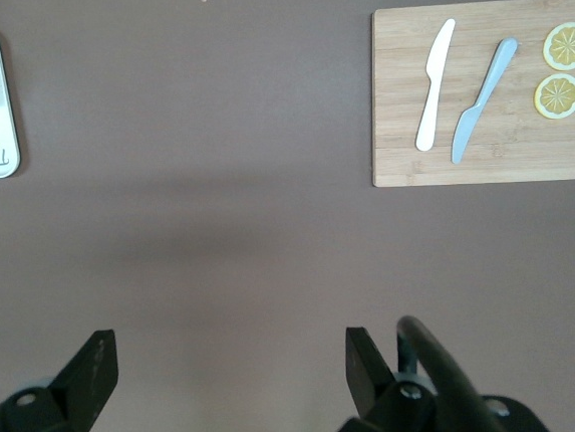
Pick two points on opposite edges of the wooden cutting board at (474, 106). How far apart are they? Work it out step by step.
Real size ≈ 24.1 cm
Edge pixels: (470, 3), (477, 183)
Apparent size = sqrt((477 - 470)^2 + (183 - 3)^2) = 180 px
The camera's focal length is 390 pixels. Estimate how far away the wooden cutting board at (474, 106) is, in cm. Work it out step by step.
Depth = focal length * real size / apparent size = 390 * 24.1 / 180 = 52.2 cm
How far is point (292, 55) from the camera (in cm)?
53.8
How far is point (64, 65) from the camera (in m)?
0.560
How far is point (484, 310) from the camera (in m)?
0.581
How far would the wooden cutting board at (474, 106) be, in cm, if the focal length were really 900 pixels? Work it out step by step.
Depth = focal length * real size / apparent size = 900 * 24.1 / 180 = 120.5 cm
